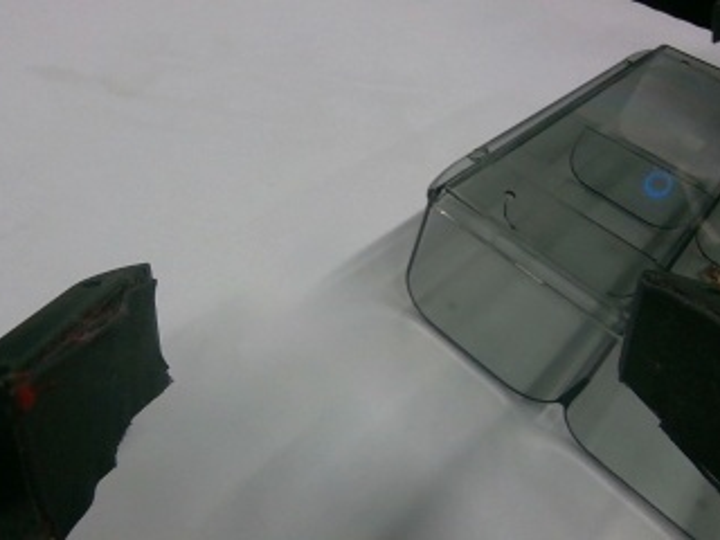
**Question:** In terms of distance from the camera, does the spot at pixel (142,232) exceed the spot at pixel (190,381)?
A: No
B: Yes
**Answer:** B

**Question:** Depth reading at the spot at pixel (417,178)?
A: 12.6 centimetres
B: 21.8 centimetres
**Answer:** B

**Question:** From this vantage point, how far off is the spot at pixel (579,61)?
A: 50.9 centimetres
B: 32.9 centimetres
**Answer:** B

**Question:** Depth reading at the spot at pixel (140,511)?
A: 11.6 centimetres
B: 18.3 centimetres
**Answer:** A

**Question:** Tell me the distance from the viewpoint to the spot at pixel (498,239).
A: 26.5 centimetres
B: 54.1 centimetres
C: 13.0 centimetres
**Answer:** C

